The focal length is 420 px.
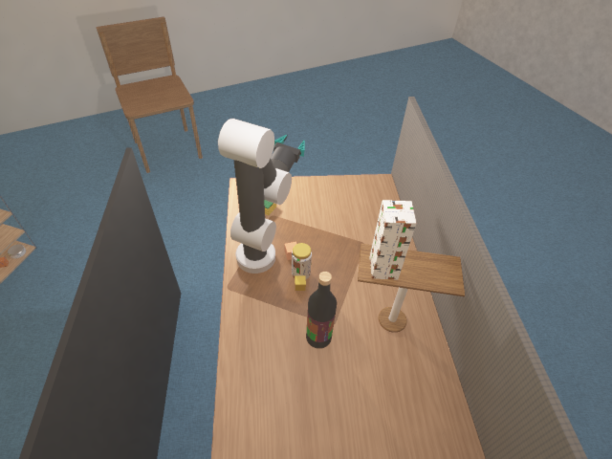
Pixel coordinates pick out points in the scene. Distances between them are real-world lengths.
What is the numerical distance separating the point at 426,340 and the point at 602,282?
1803 millimetres

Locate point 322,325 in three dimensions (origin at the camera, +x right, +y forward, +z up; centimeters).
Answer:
(4.4, 111.3, -25.5)

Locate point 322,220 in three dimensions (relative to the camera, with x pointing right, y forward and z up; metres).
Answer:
(0.062, 1.557, 0.034)

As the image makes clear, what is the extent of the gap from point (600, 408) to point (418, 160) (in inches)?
60.07

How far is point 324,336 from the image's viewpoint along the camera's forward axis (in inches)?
45.61

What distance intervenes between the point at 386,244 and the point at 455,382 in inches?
19.28

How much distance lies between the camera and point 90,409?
3.767 feet

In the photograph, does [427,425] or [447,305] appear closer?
[427,425]

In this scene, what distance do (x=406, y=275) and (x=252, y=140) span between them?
20.33 inches

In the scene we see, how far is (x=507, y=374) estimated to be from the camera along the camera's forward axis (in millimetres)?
920

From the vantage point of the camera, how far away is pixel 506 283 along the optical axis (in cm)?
239.5

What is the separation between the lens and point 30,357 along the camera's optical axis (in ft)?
6.618

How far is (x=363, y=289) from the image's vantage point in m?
1.355

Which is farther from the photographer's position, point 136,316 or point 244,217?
point 136,316

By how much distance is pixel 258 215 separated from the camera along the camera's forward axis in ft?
4.036

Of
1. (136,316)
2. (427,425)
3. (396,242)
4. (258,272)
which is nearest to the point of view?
(396,242)

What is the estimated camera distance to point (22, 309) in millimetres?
2191

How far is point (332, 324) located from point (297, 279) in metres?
0.238

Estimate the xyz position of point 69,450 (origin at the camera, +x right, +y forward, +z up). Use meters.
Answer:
(-0.581, 1.027, -0.543)

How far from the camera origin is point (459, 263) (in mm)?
1102

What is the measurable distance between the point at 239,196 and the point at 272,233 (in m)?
0.197

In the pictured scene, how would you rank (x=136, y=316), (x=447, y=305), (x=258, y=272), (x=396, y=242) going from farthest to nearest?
1. (x=136, y=316)
2. (x=258, y=272)
3. (x=447, y=305)
4. (x=396, y=242)

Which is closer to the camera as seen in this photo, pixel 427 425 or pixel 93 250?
pixel 427 425
